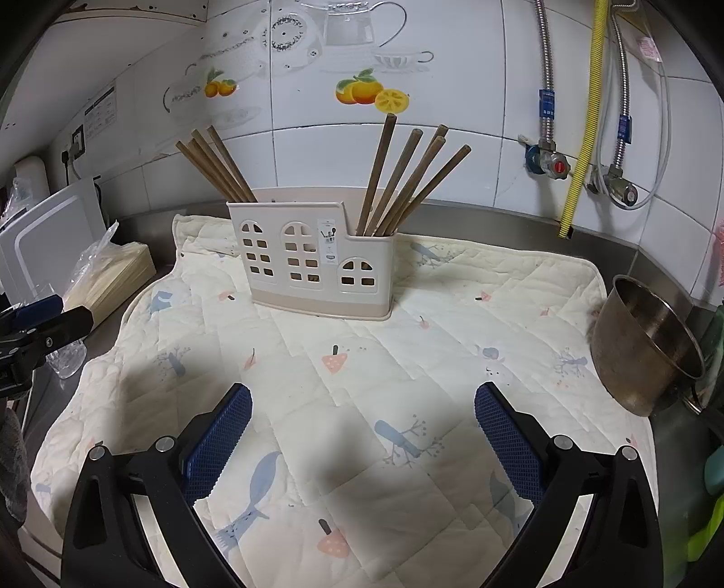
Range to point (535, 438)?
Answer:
Around 6.7 centimetres.
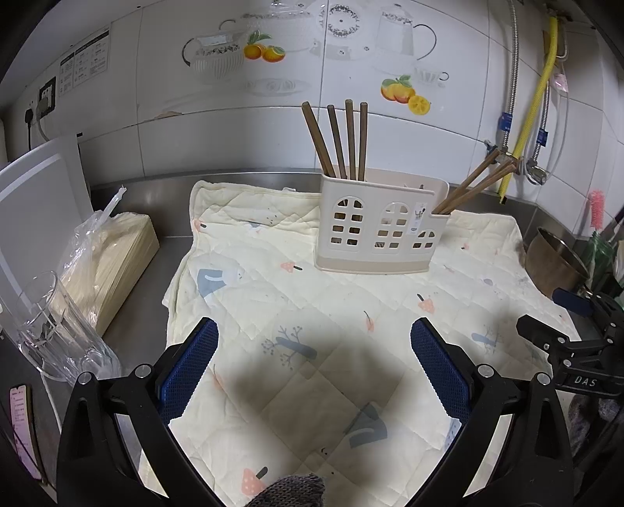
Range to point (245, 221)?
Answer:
Around 38.7 centimetres.
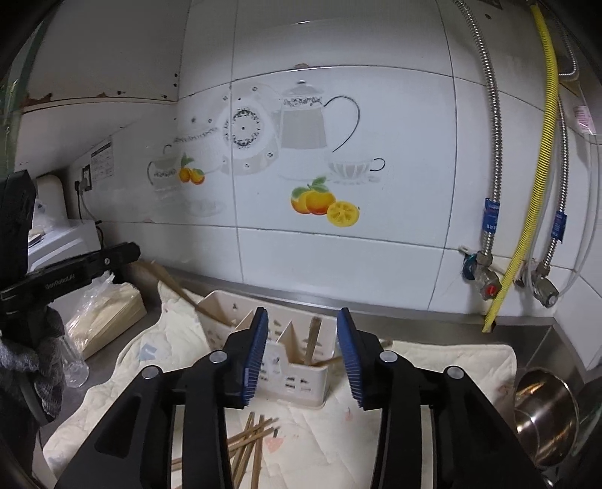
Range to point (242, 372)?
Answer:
Around 7.4 centimetres.
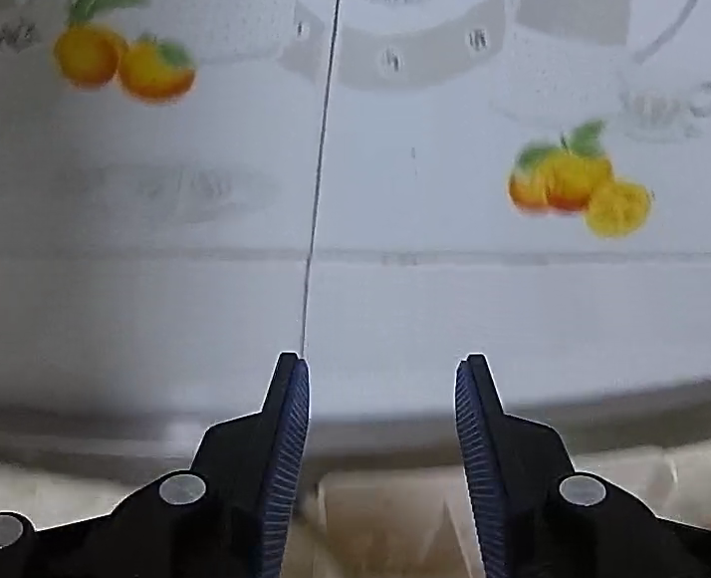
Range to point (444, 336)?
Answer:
Around 35.3 centimetres.
